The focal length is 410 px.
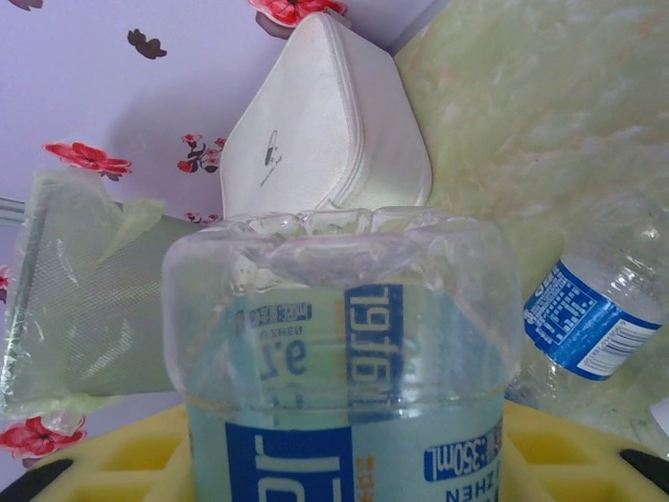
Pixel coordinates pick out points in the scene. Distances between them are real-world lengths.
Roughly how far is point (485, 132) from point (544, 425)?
0.30 metres

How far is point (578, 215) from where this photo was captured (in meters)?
0.26

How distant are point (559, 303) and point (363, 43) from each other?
1.069 ft

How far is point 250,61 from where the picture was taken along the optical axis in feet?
1.61

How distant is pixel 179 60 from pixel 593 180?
0.46 metres

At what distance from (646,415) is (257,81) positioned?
508 millimetres

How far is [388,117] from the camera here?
0.36 meters

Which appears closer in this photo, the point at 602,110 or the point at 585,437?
the point at 585,437

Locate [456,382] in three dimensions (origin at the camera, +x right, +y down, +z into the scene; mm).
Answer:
(18, 20, 61)

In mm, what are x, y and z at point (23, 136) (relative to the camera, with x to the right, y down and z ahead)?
(-452, -166, 580)

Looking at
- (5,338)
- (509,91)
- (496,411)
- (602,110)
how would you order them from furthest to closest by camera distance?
(5,338), (509,91), (602,110), (496,411)

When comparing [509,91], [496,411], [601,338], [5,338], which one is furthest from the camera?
[5,338]

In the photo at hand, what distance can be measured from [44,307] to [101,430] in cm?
46.8

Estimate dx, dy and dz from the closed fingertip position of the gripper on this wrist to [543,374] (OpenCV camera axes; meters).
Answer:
(0.126, 0.040, 0.159)

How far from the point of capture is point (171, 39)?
1.492 feet

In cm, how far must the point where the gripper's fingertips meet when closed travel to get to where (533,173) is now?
26.2

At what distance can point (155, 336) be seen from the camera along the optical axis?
436 millimetres

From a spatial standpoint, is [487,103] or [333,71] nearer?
[487,103]

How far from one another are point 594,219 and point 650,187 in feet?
0.11

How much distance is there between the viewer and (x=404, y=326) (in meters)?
0.06

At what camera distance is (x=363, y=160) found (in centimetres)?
32.5

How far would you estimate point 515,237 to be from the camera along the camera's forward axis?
297 millimetres

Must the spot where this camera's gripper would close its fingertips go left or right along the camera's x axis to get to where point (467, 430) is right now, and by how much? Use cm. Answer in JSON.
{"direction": "right", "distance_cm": 1.7}

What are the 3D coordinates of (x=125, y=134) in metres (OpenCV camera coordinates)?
(-0.309, -0.171, 0.590)

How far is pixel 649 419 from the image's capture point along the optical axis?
21.6cm

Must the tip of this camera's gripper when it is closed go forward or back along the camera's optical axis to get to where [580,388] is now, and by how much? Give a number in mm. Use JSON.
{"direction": "forward", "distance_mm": 153}

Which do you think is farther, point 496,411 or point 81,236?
point 81,236
